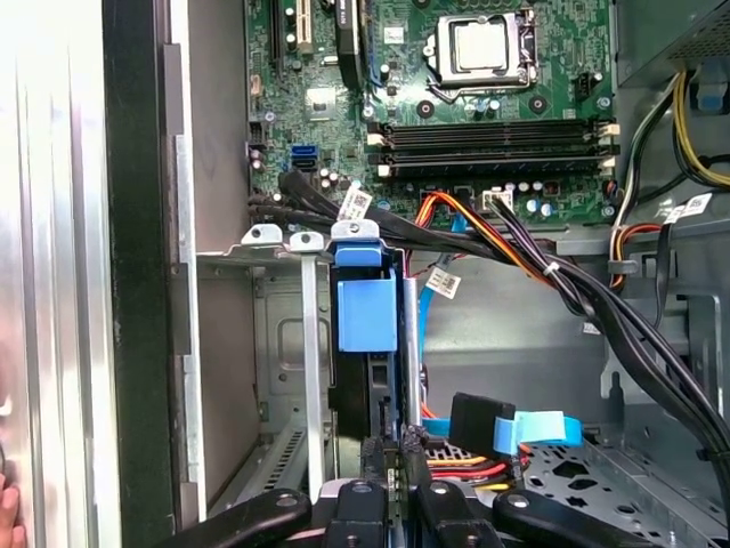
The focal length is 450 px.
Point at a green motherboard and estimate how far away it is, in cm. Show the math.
Position in the image: (300, 102)
Endpoints: (250, 113), (611, 113)
Apparent size = 611 - 250 = 361 px
True size ≈ 24.2 cm
Distance = focal length × true size / apparent size = 450 × 24.2 / 361 = 30.2 cm
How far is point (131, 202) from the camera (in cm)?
14.8
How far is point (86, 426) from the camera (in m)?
0.33
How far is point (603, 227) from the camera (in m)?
0.30
